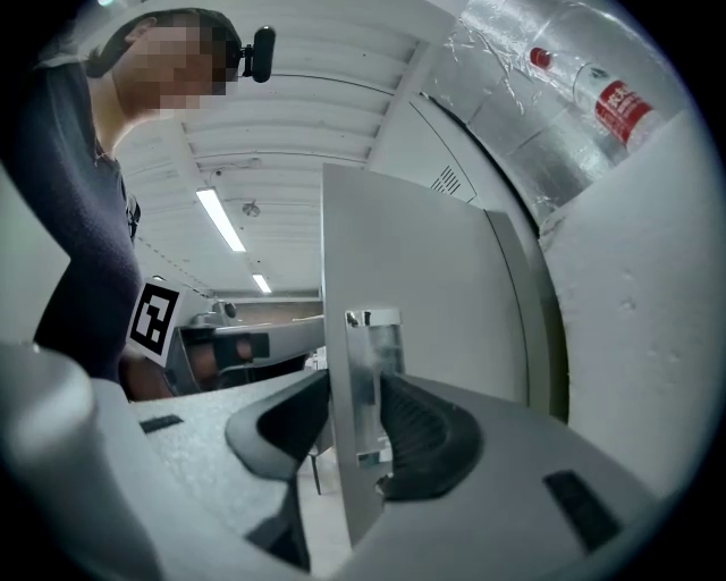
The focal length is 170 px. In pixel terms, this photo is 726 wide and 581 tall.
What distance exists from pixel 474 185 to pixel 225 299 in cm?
549.7

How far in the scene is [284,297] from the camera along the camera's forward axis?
470.7cm

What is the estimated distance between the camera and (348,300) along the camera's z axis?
11.1 cm

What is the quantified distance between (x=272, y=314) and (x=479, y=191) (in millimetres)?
5283

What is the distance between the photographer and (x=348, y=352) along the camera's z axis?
104mm

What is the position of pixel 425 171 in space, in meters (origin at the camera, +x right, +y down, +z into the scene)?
(0.162, -0.272, 0.339)

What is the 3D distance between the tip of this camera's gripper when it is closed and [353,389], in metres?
0.014

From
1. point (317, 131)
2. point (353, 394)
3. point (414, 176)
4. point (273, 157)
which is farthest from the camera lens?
point (273, 157)

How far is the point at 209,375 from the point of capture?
115 mm

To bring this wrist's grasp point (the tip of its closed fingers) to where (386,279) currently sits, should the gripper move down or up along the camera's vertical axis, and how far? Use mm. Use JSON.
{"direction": "up", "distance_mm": 60}

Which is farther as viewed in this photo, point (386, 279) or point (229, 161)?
point (229, 161)

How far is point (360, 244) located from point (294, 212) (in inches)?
94.63

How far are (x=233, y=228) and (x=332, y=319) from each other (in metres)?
2.271

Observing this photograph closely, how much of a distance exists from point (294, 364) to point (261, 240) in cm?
297.0

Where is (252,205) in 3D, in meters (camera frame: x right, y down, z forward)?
(-1.049, -0.840, 1.489)

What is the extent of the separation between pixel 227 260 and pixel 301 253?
1.517m

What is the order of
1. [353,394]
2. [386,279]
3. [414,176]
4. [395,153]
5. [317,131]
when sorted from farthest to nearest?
[317,131] > [395,153] > [414,176] > [386,279] > [353,394]

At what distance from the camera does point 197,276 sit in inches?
129.13

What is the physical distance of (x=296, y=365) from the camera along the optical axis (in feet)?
0.530

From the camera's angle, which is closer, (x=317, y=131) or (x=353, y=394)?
(x=353, y=394)

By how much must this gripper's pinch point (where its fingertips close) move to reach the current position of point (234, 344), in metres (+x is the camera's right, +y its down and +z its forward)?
(-0.094, -0.007, 0.015)

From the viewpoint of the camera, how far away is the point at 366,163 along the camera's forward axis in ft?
5.068

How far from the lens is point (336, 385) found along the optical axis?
3.85 inches

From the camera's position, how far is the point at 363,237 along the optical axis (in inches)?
4.84

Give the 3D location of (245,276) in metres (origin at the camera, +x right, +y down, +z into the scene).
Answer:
(-2.609, -0.300, 3.654)

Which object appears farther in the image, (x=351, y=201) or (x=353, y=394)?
(x=351, y=201)

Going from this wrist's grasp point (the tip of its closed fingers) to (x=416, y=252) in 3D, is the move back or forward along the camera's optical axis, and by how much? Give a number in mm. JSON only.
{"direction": "forward", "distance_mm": 23}
